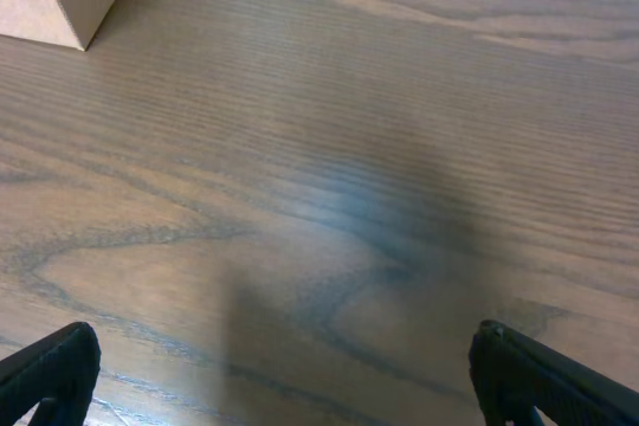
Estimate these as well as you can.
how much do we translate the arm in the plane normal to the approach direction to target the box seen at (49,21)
left: 5.3 inches, up: 3.1 inches

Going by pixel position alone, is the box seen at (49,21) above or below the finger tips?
above

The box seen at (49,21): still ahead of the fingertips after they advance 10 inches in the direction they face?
no

